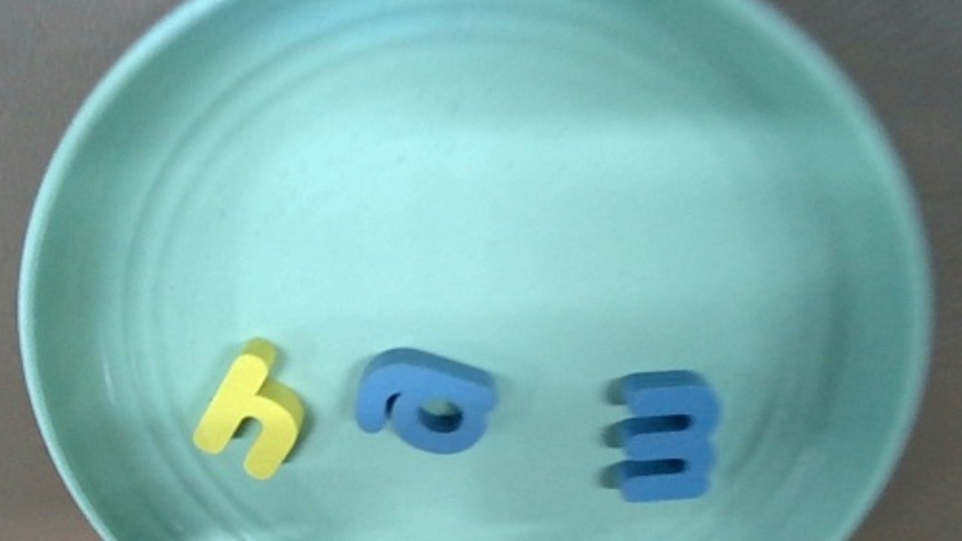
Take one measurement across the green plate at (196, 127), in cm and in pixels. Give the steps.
True size ≈ 18.8 cm
Edge pixels: (25, 247), (930, 343)
Apparent size = √((930 − 25)² + (343 − 247)²) = 910 px
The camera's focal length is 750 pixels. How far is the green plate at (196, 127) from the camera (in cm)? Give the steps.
Distance = focal length × true size ÷ apparent size = 750 × 18.8 ÷ 910 = 15.5 cm
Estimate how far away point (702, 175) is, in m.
0.163
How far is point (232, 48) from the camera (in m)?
0.142
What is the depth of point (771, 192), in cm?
16.2
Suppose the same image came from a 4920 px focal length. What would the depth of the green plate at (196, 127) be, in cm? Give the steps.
Distance = focal length × true size ÷ apparent size = 4920 × 18.8 ÷ 910 = 101.6 cm
